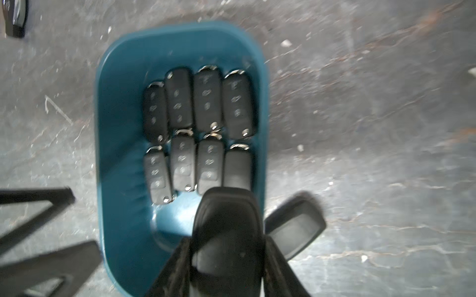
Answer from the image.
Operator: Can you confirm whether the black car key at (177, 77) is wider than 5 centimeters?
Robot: no
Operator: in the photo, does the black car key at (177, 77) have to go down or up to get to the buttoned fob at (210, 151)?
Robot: down
